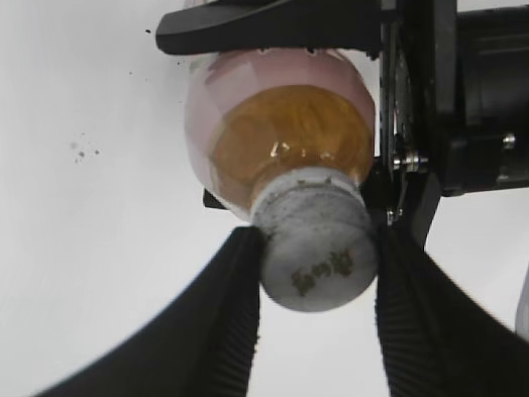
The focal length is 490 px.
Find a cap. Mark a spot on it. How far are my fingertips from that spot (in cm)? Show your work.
Where the fingertips would meet: at (320, 267), depth ≈ 12.1 cm
Cap: at (315, 252), depth ≈ 10.9 cm
Forward = object depth - fingertip depth = 10.9 - 12.1 = -1.2 cm
Right of the fingertips ≈ -0.1 cm
Down from the fingertips ≈ -0.6 cm
Straight-line distance = √(forward² + right² + down²) = √((-1.2)² + (-0.1)² + (-0.6)²) = 1.3 cm
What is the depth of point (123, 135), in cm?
32.6
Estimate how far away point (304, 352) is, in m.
0.498
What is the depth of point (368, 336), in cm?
50.9
